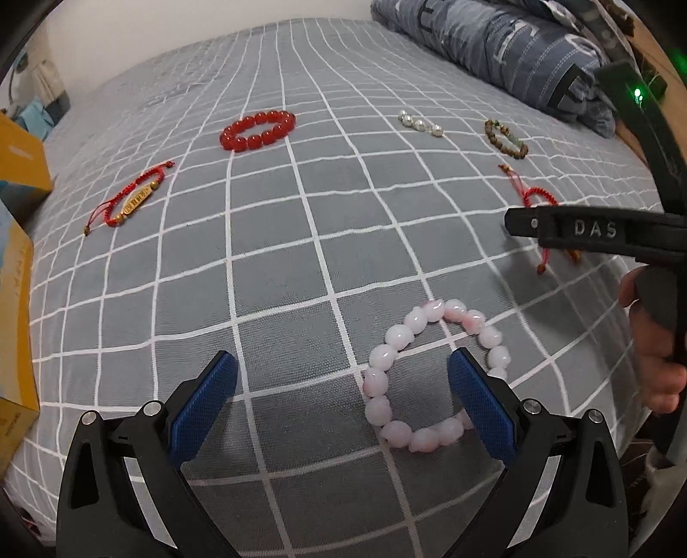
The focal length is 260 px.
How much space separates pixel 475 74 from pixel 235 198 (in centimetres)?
71.2

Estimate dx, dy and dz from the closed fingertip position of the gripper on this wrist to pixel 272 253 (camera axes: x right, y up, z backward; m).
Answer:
(-0.038, 0.050, -0.010)

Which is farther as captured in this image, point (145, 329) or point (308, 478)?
point (145, 329)

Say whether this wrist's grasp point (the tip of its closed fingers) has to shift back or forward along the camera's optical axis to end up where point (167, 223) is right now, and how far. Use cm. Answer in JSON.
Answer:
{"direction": "forward", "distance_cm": 2.0}

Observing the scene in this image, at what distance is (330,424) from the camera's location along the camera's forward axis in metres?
0.10

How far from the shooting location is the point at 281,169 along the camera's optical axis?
18.0 centimetres

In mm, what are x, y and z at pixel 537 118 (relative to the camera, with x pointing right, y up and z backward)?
(332, 277, -289)

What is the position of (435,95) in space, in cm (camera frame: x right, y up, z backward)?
(13.8, 27.5, -30.0)

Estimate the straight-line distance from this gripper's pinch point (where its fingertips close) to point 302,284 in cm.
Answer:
3.9

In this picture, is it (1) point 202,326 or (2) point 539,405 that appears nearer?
(2) point 539,405

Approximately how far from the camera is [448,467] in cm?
8.4

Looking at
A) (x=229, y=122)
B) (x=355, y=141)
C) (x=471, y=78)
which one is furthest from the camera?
(x=471, y=78)

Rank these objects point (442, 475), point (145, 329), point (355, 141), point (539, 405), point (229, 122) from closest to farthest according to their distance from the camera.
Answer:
point (539, 405), point (442, 475), point (145, 329), point (355, 141), point (229, 122)

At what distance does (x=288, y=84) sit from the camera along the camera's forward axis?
321 millimetres

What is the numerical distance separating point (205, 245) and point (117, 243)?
3.38 inches

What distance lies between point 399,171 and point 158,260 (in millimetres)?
179

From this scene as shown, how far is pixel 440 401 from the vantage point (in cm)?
10.3

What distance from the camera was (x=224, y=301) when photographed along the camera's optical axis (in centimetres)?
12.6

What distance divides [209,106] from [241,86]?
9.7cm

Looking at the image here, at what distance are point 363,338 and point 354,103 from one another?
27.5cm

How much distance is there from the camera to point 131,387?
98 millimetres

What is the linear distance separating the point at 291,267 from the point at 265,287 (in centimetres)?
1.8

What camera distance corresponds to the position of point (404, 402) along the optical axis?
0.338 ft

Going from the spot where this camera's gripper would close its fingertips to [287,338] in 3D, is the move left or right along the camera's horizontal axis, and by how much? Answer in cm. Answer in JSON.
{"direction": "left", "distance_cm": 2.5}

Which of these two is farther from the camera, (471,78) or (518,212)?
(471,78)

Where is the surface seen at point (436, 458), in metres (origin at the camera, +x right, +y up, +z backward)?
(0.039, -0.074, -0.087)

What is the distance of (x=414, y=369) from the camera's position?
111 millimetres
